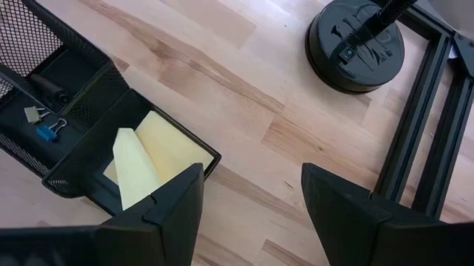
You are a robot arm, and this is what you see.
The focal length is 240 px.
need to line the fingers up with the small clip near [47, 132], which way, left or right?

Left

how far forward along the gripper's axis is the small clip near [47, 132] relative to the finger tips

Around 124 mm

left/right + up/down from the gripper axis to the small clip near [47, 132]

Left by 197 mm, down by 28 mm

